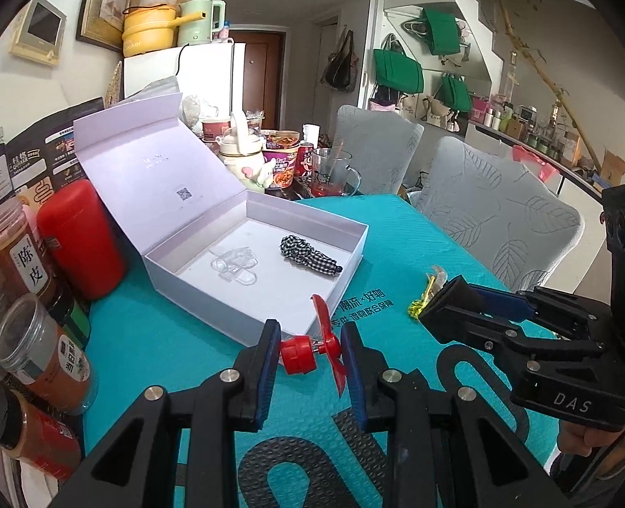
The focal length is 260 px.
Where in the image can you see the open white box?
[342, 267]

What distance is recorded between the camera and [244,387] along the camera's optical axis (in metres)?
0.074

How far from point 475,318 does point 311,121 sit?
3.378 metres

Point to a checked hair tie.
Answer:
[307,257]

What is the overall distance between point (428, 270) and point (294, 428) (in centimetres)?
31.1

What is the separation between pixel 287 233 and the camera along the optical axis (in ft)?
1.390

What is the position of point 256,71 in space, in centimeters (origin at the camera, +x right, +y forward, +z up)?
(-82.6, 303.2, 275.0)

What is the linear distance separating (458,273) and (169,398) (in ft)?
1.415

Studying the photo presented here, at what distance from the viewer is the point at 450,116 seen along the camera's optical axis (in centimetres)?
199.2

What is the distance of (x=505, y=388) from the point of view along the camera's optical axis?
0.212m

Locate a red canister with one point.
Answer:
(81, 238)

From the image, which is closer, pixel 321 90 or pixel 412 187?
pixel 412 187

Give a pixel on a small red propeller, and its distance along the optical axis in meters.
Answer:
(311, 348), 0.114 meters

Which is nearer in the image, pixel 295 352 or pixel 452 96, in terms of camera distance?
pixel 295 352

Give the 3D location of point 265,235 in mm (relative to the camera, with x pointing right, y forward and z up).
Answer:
(-77, 413, 30)

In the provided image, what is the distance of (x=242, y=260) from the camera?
356 mm

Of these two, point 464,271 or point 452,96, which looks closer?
point 464,271

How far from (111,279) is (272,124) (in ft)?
13.250

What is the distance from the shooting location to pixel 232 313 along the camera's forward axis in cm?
22.6

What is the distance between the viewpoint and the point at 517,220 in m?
0.439

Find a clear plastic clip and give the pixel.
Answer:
(235, 265)

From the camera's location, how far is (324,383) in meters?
0.225
